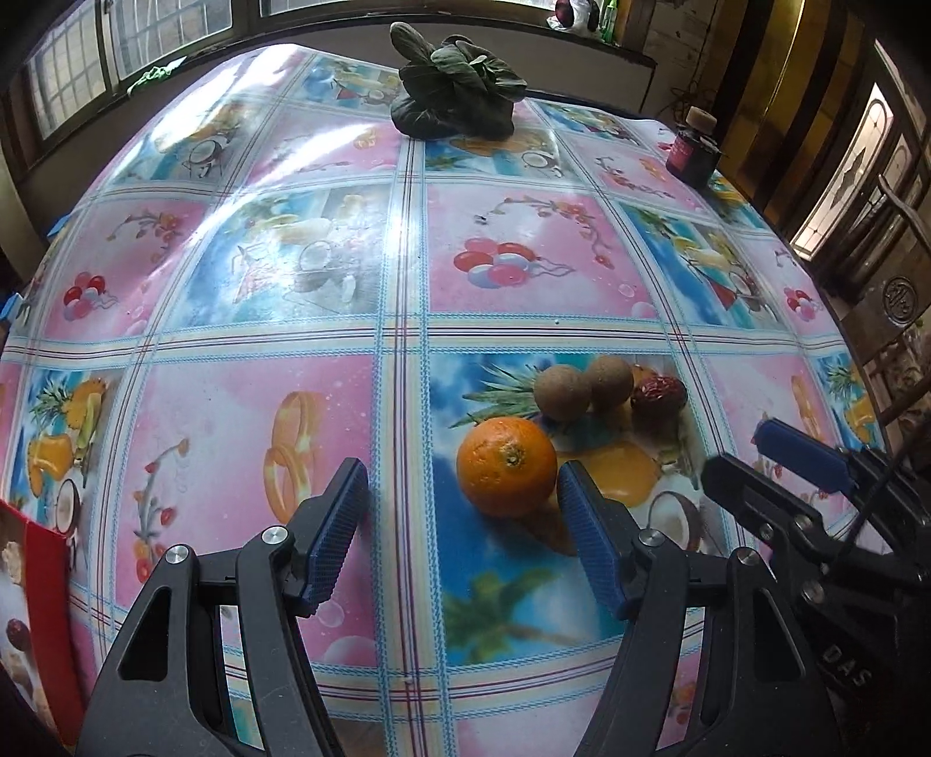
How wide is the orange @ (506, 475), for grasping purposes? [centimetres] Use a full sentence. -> The physical width of the orange @ (506, 475) comes out to 3.2 centimetres.
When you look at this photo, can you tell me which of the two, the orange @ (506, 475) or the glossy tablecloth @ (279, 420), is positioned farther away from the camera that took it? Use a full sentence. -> Between the orange @ (506, 475) and the glossy tablecloth @ (279, 420), the greater distance from the camera belongs to the glossy tablecloth.
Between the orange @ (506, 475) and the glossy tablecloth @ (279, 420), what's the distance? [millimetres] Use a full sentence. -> A straight line from the orange @ (506, 475) to the glossy tablecloth @ (279, 420) would be 91 millimetres long.
